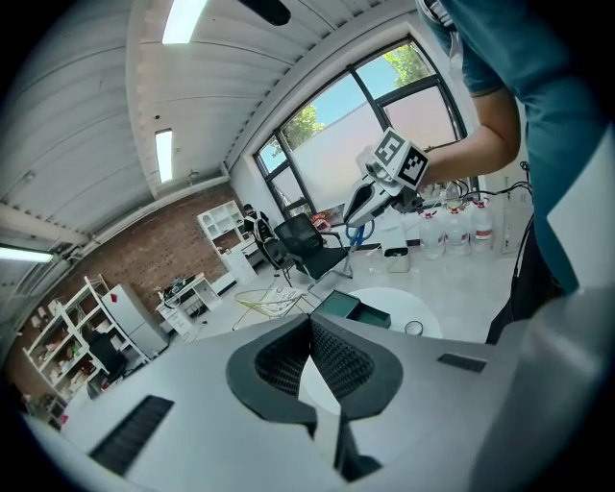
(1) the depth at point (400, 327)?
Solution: approximately 0.40 m
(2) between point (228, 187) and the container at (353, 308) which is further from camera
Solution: point (228, 187)
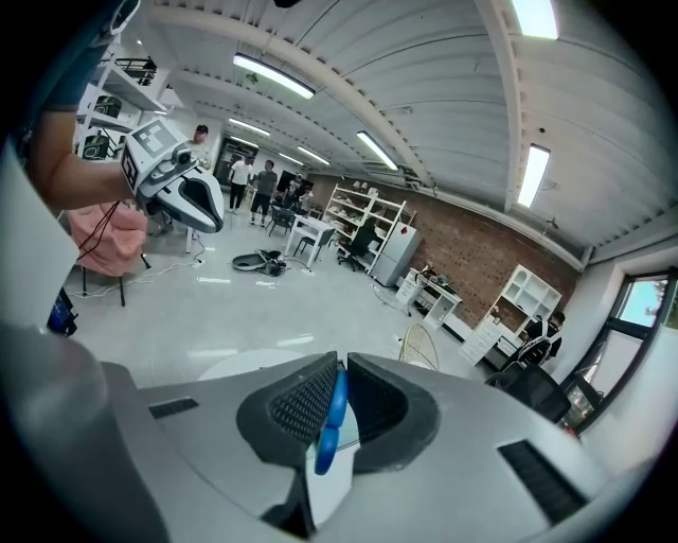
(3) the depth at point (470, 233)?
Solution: approximately 2.84 m
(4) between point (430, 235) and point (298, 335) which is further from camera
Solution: point (430, 235)
